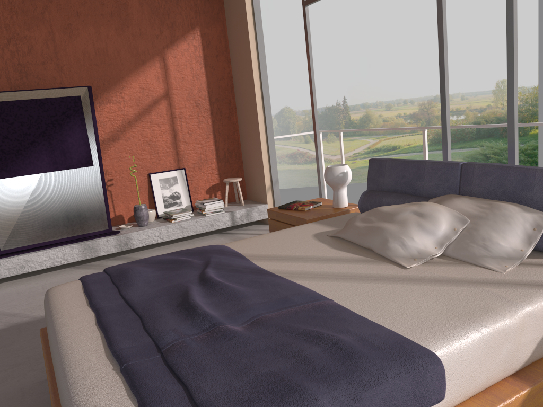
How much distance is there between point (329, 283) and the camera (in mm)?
2184

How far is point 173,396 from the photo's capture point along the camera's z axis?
1.39 m

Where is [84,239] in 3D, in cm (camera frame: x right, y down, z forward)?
(-197, 38, 496)

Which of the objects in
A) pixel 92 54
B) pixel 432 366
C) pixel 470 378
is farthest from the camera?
pixel 92 54

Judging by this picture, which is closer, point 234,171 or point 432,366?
point 432,366

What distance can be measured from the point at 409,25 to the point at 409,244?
20637mm

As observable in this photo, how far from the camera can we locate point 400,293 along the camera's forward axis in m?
1.98

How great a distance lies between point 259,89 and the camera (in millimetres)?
5612

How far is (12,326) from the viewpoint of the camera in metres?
3.56

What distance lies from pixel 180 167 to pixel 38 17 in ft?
7.21

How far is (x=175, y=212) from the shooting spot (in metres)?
5.48

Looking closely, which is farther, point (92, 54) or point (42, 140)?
point (92, 54)

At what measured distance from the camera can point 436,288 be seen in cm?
200

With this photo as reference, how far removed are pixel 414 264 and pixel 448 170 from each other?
0.89m

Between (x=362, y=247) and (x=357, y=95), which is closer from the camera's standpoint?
(x=362, y=247)

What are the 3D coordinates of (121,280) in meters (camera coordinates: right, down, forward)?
(-0.79, 0.40, 2.47)

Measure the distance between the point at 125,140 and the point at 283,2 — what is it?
18.1 m

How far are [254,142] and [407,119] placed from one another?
1716cm

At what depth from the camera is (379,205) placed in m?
3.19

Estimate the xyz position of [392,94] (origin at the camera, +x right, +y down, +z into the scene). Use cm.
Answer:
(550, -497, 2136)

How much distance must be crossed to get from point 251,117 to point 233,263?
3528 mm

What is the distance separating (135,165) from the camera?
17.1 feet

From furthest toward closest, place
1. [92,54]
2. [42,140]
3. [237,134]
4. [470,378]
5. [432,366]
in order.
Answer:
[237,134] → [92,54] → [42,140] → [470,378] → [432,366]
